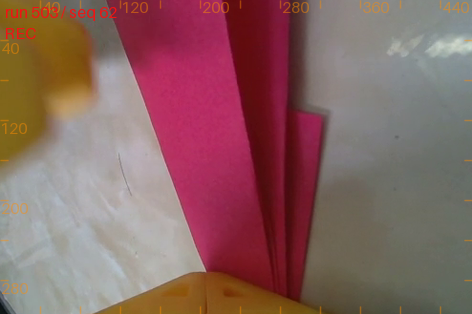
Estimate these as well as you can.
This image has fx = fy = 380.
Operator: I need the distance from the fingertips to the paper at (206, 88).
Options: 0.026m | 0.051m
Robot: 0.051m
